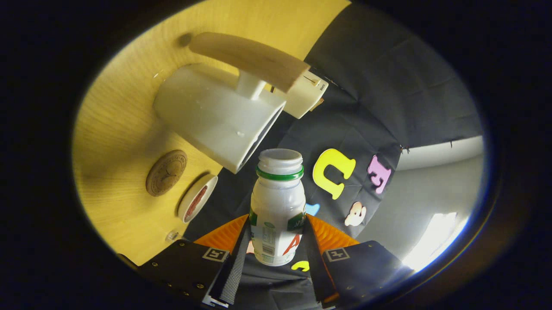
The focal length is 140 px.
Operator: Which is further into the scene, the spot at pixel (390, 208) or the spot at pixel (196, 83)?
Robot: The spot at pixel (390, 208)
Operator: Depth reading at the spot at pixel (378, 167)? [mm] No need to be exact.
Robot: Approximately 1099 millimetres
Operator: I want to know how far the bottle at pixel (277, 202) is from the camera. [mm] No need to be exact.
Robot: Approximately 105 millimetres
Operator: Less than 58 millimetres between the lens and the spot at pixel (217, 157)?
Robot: No
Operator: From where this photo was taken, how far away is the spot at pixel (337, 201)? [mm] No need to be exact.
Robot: Approximately 924 millimetres
